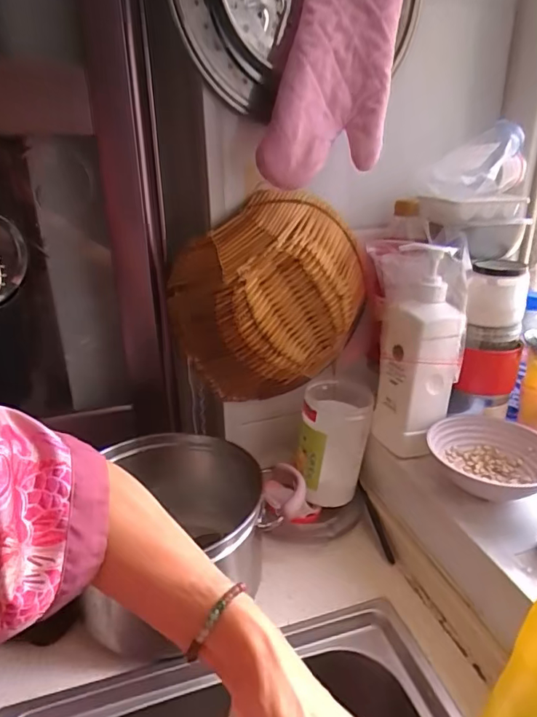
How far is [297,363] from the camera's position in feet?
2.350

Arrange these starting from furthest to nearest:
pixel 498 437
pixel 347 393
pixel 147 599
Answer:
pixel 347 393 → pixel 498 437 → pixel 147 599

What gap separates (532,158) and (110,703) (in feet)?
2.961

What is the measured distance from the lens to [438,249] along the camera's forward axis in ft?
2.024

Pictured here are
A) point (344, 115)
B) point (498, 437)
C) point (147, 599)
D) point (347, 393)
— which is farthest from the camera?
point (347, 393)

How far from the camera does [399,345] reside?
2.135 feet

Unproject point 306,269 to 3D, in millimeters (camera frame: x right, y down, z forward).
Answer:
(52, -120, 666)

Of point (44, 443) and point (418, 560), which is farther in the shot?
point (418, 560)

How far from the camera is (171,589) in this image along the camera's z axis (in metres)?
0.301

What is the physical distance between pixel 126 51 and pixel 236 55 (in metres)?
0.133

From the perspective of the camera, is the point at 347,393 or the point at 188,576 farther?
the point at 347,393

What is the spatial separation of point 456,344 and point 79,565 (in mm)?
512

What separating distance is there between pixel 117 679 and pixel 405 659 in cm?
32.2

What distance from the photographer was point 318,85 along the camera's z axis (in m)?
0.577

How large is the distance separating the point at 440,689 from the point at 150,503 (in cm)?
41.9

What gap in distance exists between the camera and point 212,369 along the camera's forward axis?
0.718 m

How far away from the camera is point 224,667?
290mm

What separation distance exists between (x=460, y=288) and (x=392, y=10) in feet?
1.116

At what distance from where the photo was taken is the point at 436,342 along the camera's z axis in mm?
625

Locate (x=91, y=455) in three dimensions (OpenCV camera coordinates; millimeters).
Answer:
(-120, 65, 332)

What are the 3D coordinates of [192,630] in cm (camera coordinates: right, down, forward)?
(-4.6, 16.4, 29.7)

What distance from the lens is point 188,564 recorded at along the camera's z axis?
30.7 centimetres
